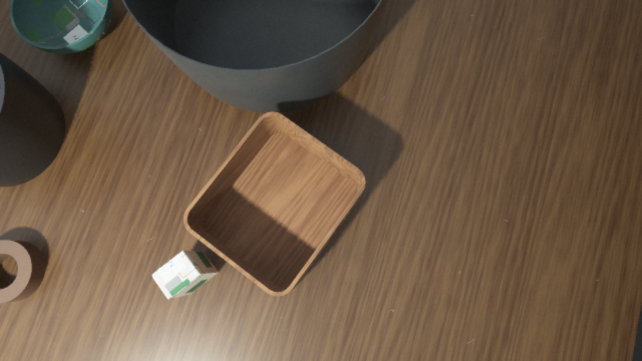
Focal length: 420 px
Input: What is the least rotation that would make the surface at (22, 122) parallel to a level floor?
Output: About 88 degrees.
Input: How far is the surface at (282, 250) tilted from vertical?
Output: About 90 degrees.
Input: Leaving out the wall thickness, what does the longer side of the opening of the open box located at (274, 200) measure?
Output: About 12 cm.
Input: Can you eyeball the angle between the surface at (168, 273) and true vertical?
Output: About 90 degrees.
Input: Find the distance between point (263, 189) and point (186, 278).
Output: About 11 cm.
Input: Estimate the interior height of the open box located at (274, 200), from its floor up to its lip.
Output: About 5 cm.
